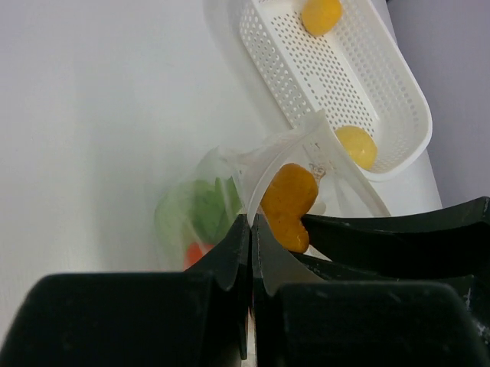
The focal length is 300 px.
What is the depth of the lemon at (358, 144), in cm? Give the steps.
True size ≈ 6.7 cm
Endpoints: (346, 126), (372, 164)
Apparent size = √((372 − 346)² + (164 − 126)²) = 46 px
Depth = focal length × true size ÷ apparent size = 300 × 6.7 ÷ 46 = 43.7 cm
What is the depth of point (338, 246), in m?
0.183
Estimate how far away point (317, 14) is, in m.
0.489
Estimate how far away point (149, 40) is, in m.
0.391
